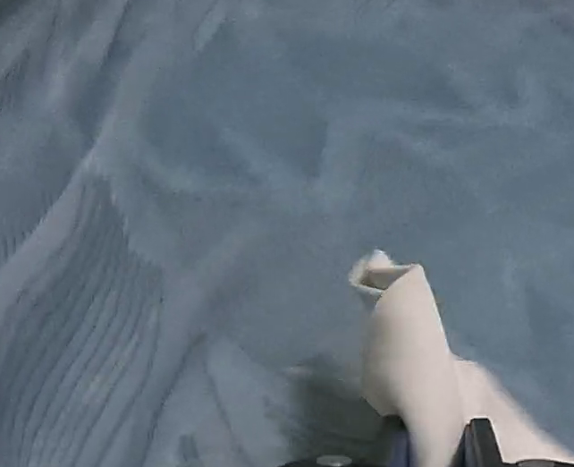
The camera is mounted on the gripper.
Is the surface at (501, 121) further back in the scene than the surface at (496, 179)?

yes

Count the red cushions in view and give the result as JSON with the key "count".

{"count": 0}

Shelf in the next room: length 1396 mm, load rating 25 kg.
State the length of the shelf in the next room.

The shelf in the next room is 1396 mm long.

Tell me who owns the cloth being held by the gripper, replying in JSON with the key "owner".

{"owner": "can't tell from the photo"}

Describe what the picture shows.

A gripper at the bottom edge holds a folded piece of white cloth over a wrinkled blue-grey fabric surface.

